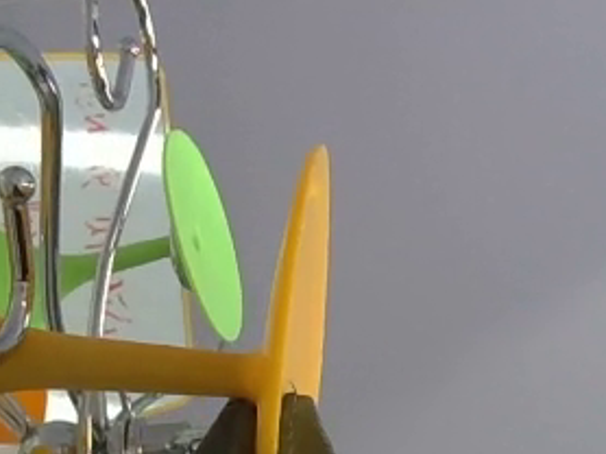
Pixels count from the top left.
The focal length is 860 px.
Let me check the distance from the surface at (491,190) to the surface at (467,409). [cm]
24.4 cm.
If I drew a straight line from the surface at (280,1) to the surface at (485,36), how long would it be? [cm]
23.2 cm.
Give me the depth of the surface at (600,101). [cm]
95.7 cm.
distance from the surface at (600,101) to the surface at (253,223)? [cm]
40.8 cm.
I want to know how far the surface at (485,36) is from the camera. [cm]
97.0 cm.
